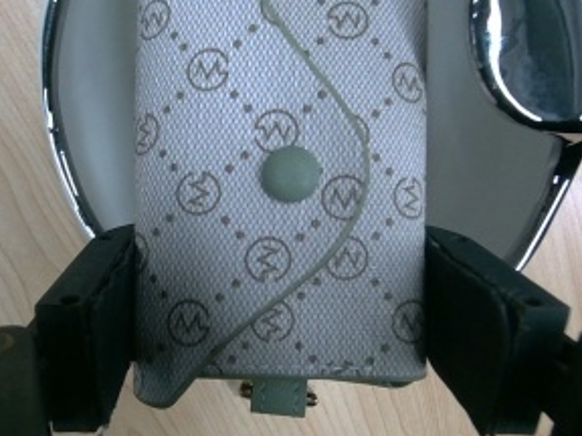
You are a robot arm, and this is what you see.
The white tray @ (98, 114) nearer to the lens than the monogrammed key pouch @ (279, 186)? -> no
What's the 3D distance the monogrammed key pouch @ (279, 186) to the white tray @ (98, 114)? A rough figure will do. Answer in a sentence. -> The Euclidean distance from the monogrammed key pouch @ (279, 186) to the white tray @ (98, 114) measures 6 cm.
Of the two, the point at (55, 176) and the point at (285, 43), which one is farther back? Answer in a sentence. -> Of the pair the point at (55, 176) and the point at (285, 43), the one farther out is the point at (55, 176).
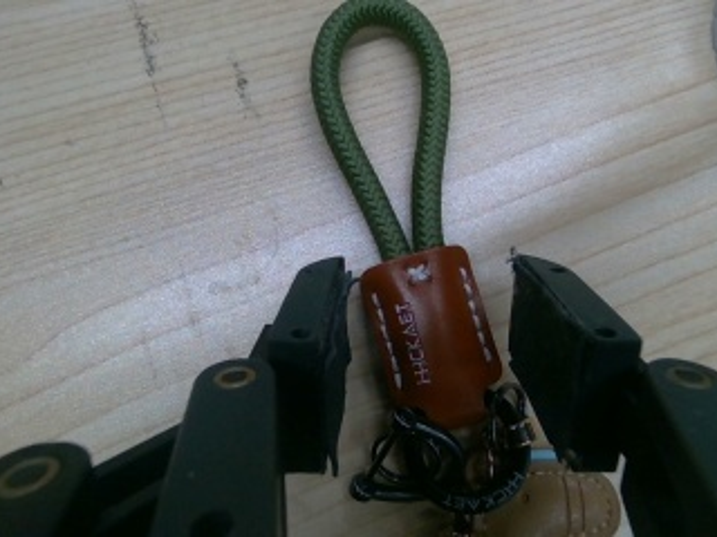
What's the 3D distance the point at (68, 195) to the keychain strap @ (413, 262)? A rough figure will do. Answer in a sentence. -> The Euclidean distance from the point at (68, 195) to the keychain strap @ (413, 262) measures 8 cm.
